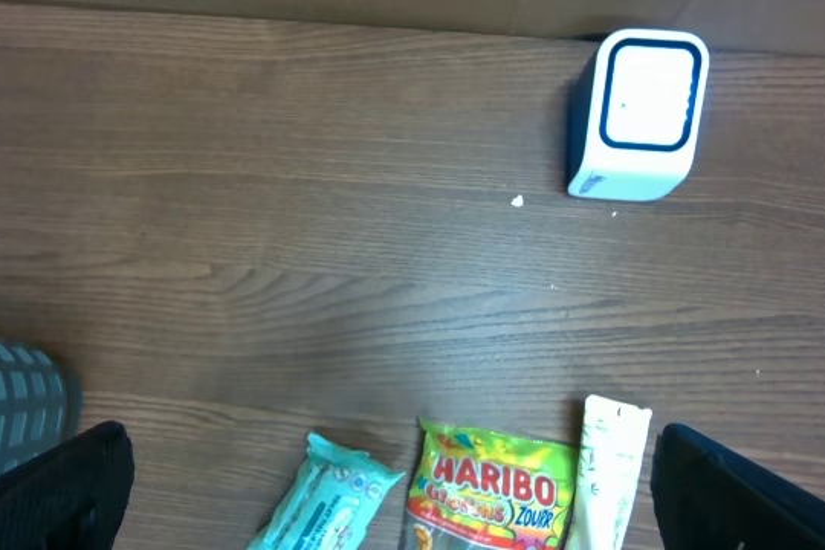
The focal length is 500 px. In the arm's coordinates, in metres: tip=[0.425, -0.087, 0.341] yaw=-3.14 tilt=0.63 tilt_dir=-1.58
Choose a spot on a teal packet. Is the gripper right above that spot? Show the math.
Teal packet: pixel (327, 509)
Spot straight below the gripper: (378, 384)
Offset right in the picture ≈ -0.039 m
Offset up in the picture ≈ -0.096 m
Picture right, in the arm's axes = (cos(yaw), sin(yaw)) = (cos(-3.14), sin(-3.14)) = (-1.000, -0.002)
Picture up, in the arm's axes = (-sin(yaw), cos(yaw)) = (0.002, -1.000)
Move = offset right · picture right + offset up · picture up = -0.039 · (-1.000, -0.002) + (-0.096) · (0.002, -1.000) = (0.039, 0.096) m
Target = tip + move = (0.425, -0.087) + (0.039, 0.096) = (0.464, 0.009) m
Length of the move = √(0.039² + 0.096²) = 0.104 m
Lined up (within 0.02 m)? 0.104 ≥ 0.02, so no
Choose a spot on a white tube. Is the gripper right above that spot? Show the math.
White tube: pixel (616, 420)
Spot straight below the gripper: (378, 384)
Offset right in the picture ≈ 0.193 m
Offset up in the picture ≈ -0.025 m
Picture right, in the arm's axes = (cos(yaw), sin(yaw)) = (cos(-3.14), sin(-3.14)) = (-1.000, -0.002)
Picture up, in the arm's axes = (-sin(yaw), cos(yaw)) = (0.002, -1.000)
Move = offset right · picture right + offset up · picture up = 0.193 · (-1.000, -0.002) + (-0.025) · (0.002, -1.000) = (-0.193, 0.025) m
Target = tip + move = (0.425, -0.087) + (-0.193, 0.025) = (0.232, -0.062) m
Length of the move = √((-0.193)² + 0.025²) = 0.195 m
Lined up (within 0.02 m)? 0.195 ≥ 0.02, so no
